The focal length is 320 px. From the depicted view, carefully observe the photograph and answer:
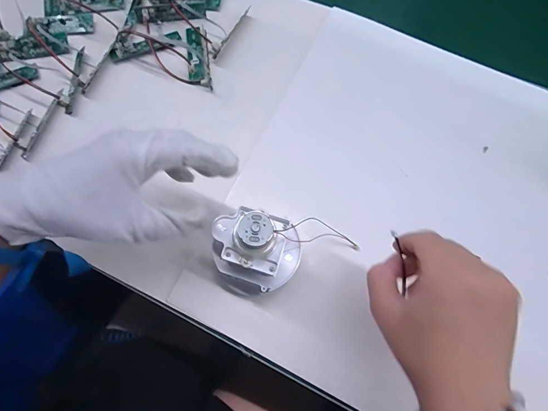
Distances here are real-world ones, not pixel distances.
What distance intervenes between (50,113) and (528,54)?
1.509 metres

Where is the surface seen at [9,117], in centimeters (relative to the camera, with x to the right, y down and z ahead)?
(-28.1, -9.3, 31.7)

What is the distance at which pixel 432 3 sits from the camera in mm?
1328

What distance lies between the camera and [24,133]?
31.2 cm

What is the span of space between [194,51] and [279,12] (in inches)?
4.54

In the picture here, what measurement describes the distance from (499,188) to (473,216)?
0.037m

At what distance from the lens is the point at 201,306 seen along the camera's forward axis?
27.4 cm

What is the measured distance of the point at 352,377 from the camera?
275 mm

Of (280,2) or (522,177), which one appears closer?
(522,177)

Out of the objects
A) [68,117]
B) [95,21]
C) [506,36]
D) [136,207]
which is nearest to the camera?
[136,207]

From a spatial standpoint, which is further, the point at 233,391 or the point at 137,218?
the point at 233,391

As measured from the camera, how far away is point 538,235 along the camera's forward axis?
32.1cm

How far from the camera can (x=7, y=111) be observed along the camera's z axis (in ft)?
1.046

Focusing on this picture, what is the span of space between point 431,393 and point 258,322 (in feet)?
0.437

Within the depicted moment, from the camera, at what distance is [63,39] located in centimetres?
35.3

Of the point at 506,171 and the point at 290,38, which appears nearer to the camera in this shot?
the point at 506,171

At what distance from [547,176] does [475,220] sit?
0.078 meters

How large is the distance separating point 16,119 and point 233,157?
0.265 meters

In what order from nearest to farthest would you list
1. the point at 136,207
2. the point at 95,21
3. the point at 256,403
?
the point at 136,207
the point at 95,21
the point at 256,403

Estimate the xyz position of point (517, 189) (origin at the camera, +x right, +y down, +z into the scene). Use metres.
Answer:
(0.233, -0.016, 0.334)

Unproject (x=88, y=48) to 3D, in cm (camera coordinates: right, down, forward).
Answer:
(-21.6, -18.2, 35.4)

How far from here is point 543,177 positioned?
1.100 ft

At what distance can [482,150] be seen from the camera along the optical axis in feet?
1.140
